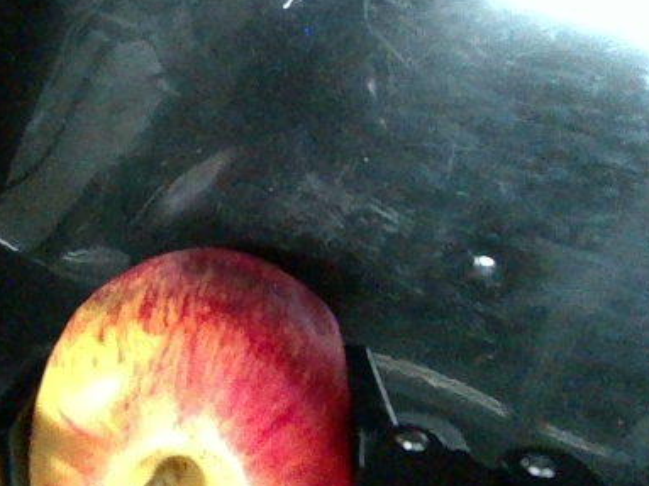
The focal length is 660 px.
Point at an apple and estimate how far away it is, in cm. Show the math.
Position in the image: (190, 430)
Edge pixels: (38, 398), (348, 398)
Size in the image = 348 - 38 = 310 px
Physical size ≈ 6.1 cm
Distance = focal length * physical size / size in the image = 660 * 6.1 / 310 = 13.0 cm
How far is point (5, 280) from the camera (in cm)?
18.8
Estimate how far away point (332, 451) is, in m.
0.12
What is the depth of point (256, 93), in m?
0.16
